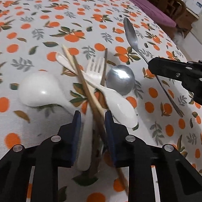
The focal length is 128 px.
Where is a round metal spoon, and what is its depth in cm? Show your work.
Pixel: (120, 79)
Endpoints: (108, 71), (134, 86)
Apparent span = √((134 - 108)² + (86 - 71)²) = 30 px
Physical span ≈ 4.4 cm
Distance from the camera = focal length × physical span / apparent span = 128 × 4.4 / 30 = 18.8 cm
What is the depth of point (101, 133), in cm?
14.0
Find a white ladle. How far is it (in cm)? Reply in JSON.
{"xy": [40, 89], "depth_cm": 14.2}
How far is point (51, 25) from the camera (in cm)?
23.7
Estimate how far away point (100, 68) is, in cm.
20.0
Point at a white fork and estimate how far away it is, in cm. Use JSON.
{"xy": [94, 68], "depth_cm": 19.8}
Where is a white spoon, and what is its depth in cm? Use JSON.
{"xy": [114, 101], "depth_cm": 15.6}
